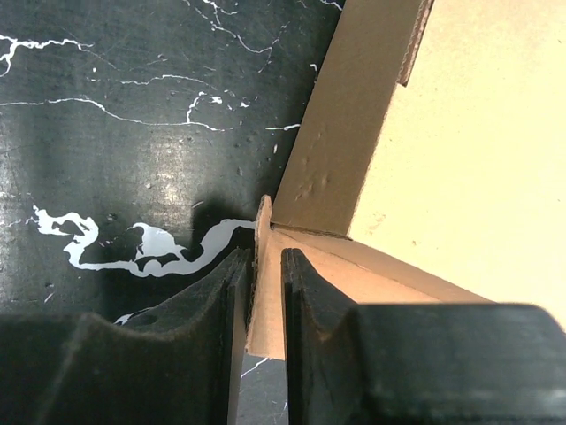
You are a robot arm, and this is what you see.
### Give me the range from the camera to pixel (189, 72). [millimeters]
152 millimeters

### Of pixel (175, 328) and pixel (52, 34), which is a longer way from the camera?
pixel (52, 34)

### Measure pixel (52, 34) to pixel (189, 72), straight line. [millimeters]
51 millimeters

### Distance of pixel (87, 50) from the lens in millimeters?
132 millimeters

